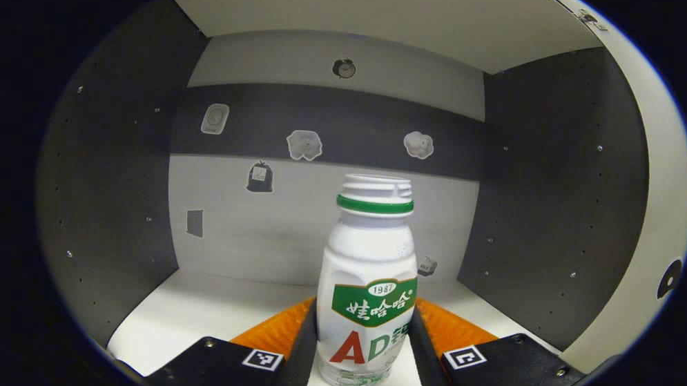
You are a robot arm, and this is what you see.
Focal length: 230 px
the bottle located at [369, 285] depth value: 9 cm.
range to point [212, 187]: 28 cm.
point [310, 158] distance from viewpoint: 29 cm.
